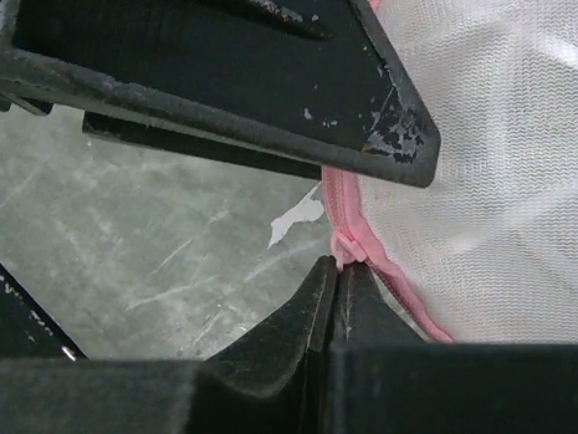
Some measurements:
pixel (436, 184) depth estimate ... 12.8 centimeters.
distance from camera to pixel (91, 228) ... 30.8 centimeters.
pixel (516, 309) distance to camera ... 12.3 centimeters.
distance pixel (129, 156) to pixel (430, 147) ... 22.8 centimeters.
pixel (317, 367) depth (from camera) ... 7.6 centimeters.
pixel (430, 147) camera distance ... 11.6 centimeters.
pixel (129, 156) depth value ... 31.1 centimeters.
